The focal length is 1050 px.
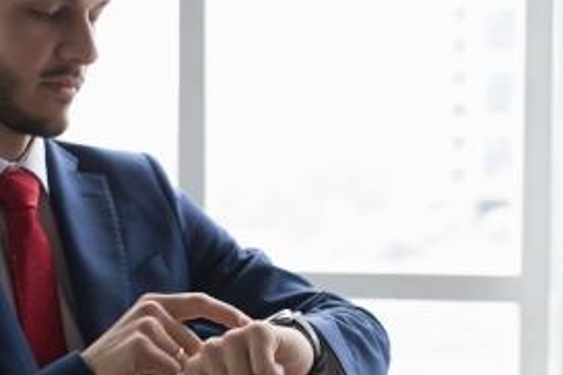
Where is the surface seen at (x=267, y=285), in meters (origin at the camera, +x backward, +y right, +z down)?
(-1.46, -0.02, 0.14)

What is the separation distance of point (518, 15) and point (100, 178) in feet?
3.44

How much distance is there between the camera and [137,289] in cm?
135

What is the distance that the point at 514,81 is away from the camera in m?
2.13

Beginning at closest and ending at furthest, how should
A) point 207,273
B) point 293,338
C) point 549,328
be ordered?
point 293,338
point 207,273
point 549,328

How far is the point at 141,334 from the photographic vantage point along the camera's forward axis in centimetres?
106

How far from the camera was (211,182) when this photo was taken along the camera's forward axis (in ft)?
7.06

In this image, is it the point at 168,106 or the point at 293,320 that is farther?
the point at 168,106

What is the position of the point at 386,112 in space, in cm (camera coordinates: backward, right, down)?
(-214, 21, -15)

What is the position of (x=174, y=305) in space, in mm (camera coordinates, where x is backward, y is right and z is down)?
(-1147, -118, 131)

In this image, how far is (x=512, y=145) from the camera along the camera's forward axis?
7.01 ft

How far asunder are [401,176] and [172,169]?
1.53 feet

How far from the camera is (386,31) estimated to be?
213 cm

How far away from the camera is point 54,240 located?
1.33 m

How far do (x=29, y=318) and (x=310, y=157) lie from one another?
100 cm

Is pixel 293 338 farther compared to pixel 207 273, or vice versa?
pixel 207 273

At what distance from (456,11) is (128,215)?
99 cm

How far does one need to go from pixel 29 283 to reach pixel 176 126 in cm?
89

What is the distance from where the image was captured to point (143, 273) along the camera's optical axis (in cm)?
137

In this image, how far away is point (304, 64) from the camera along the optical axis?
84.4 inches

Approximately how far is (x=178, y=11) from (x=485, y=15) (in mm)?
614

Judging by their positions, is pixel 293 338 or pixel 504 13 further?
pixel 504 13

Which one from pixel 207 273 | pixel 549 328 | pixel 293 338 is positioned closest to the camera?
pixel 293 338
